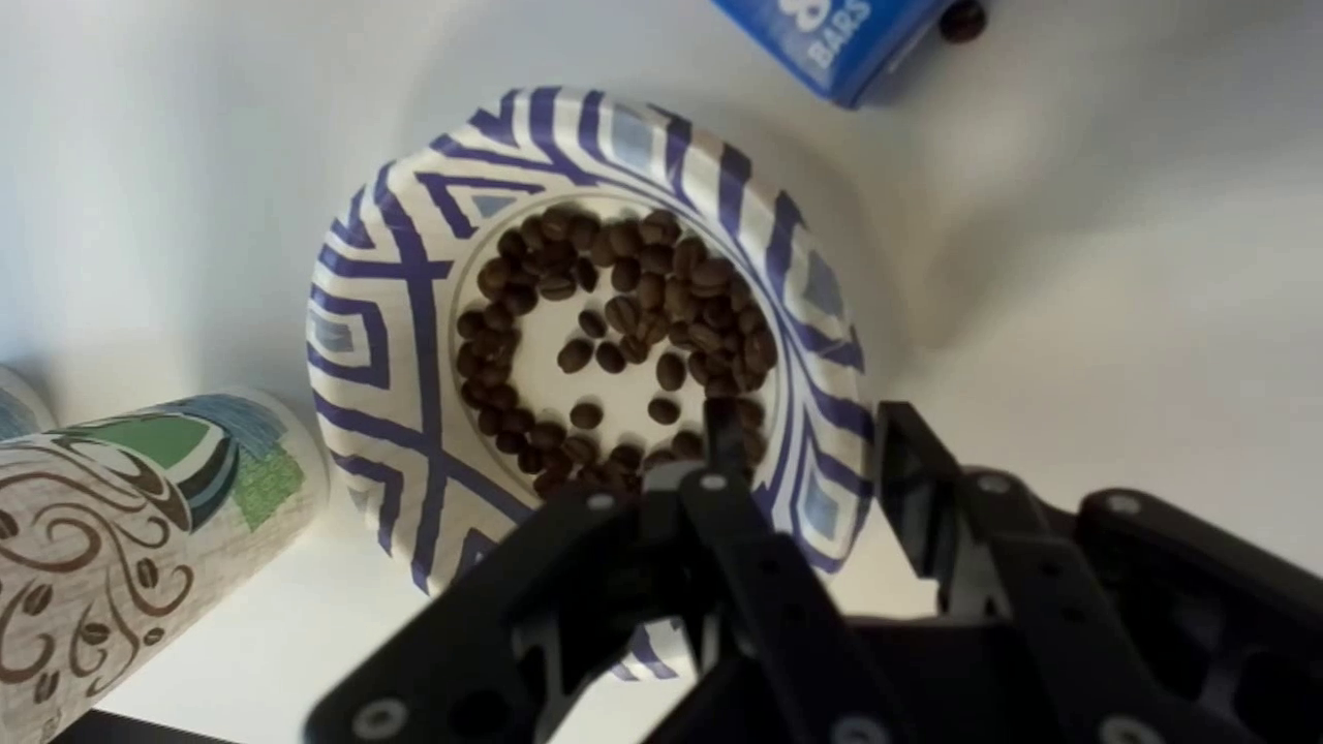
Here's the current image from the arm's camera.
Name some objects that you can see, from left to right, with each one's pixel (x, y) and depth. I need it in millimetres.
1. brown coffee bean: [490, 417]; 211 mm
2. brown coffee bean: [519, 421]; 212 mm
3. brown coffee bean: [529, 461]; 212 mm
4. brown coffee bean: [544, 436]; 211 mm
5. brown coffee bean: [552, 287]; 195 mm
6. brown coffee bean: [585, 415]; 207 mm
7. brown coffee bean: [610, 358]; 200 mm
8. brown coffee bean: [622, 313]; 193 mm
9. brown coffee bean: [624, 239]; 183 mm
10. brown coffee bean: [625, 276]; 188 mm
11. brown coffee bean: [650, 288]; 187 mm
12. brown coffee bean: [655, 258]; 183 mm
13. brown coffee bean: [664, 410]; 200 mm
14. brown coffee bean: [671, 374]; 196 mm
15. brown coffee bean: [706, 338]; 186 mm

